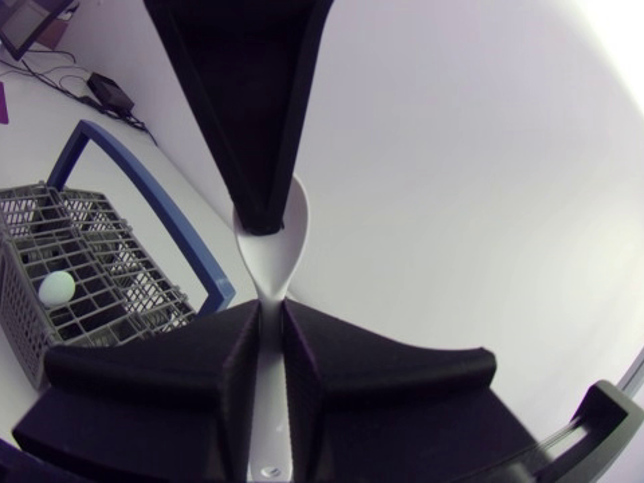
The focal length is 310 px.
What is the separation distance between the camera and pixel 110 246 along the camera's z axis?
241 millimetres

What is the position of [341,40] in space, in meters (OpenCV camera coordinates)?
(0.075, -0.558, 0.724)

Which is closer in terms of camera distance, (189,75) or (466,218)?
(189,75)

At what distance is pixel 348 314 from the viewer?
0.766 m

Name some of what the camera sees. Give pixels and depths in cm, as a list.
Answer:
- spoon (275, 255): 10.7 cm

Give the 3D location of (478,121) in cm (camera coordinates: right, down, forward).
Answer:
(40.6, -29.1, 65.7)

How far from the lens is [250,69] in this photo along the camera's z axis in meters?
0.074

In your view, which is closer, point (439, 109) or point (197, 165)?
point (439, 109)

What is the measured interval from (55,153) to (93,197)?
1.113 feet

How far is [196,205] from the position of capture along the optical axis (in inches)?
30.20

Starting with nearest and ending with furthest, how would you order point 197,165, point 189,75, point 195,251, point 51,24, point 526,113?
1. point 189,75
2. point 195,251
3. point 526,113
4. point 197,165
5. point 51,24

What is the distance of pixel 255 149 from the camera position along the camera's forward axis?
0.088m

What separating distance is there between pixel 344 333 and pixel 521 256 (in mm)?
770

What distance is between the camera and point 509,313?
0.664 m

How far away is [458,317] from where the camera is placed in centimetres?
69.8

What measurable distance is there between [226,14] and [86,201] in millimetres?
297

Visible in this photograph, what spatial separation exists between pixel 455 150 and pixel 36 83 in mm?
1187

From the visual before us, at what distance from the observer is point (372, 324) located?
75.2cm
